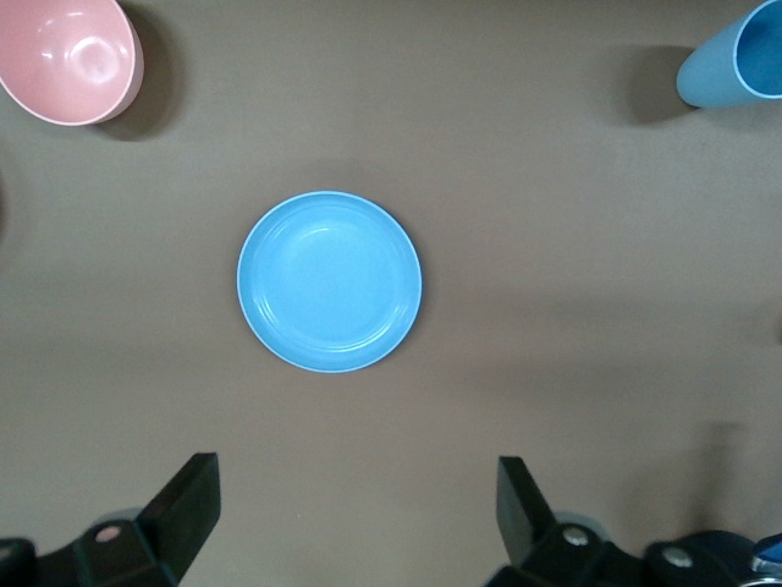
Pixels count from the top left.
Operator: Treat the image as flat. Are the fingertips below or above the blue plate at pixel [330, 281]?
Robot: In the image, the fingertips are below the blue plate at pixel [330, 281].
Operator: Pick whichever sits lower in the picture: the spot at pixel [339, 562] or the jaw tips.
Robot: In the picture, the spot at pixel [339, 562] appears lower than the jaw tips.
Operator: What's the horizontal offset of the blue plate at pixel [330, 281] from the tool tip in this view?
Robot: Around 2.2 in left.
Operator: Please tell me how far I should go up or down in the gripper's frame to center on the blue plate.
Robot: Looks like 1.3 in up.
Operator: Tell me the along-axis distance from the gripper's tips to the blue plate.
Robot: 14.5 in or so.
